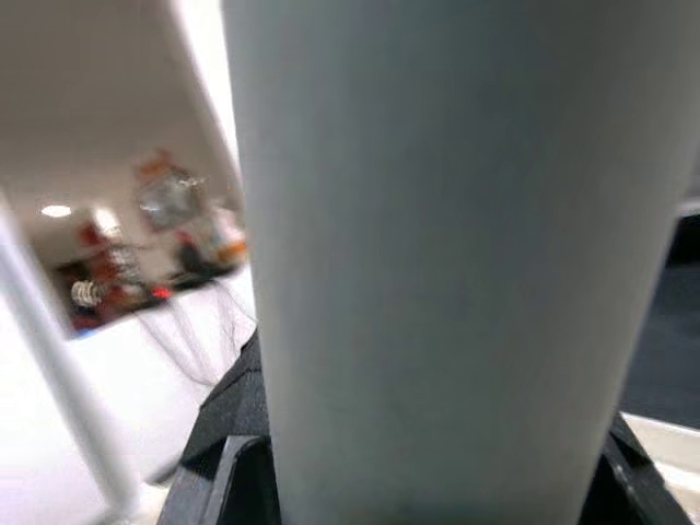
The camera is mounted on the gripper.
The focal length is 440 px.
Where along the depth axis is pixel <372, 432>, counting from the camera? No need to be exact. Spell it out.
Five centimetres.
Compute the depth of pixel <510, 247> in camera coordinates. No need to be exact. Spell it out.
Four centimetres.
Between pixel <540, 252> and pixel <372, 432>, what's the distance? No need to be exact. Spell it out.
Three centimetres.
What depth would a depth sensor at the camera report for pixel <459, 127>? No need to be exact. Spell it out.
Four centimetres.
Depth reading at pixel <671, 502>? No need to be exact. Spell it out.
Six centimetres.
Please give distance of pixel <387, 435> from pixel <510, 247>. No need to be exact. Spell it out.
Three centimetres.
